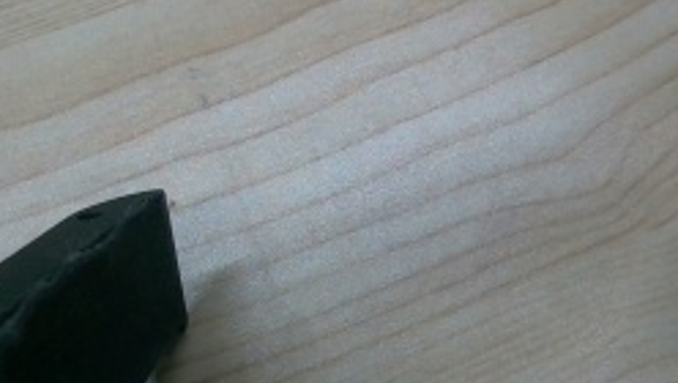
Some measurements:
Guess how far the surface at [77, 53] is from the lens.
12.6cm.
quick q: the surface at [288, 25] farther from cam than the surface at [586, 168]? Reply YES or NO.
YES.
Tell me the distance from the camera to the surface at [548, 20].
11.6cm.
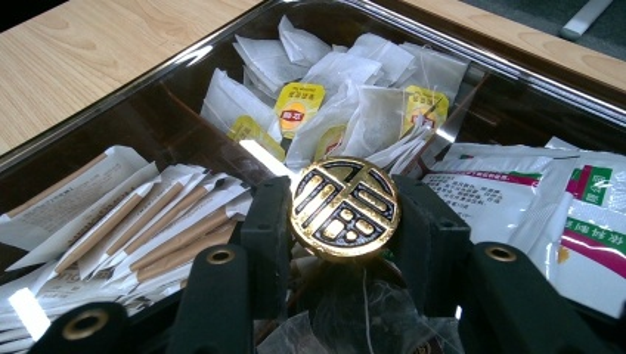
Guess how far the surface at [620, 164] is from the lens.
13.8cm.
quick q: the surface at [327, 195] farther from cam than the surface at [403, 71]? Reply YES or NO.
NO.
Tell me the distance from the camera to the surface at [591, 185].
13.5cm.
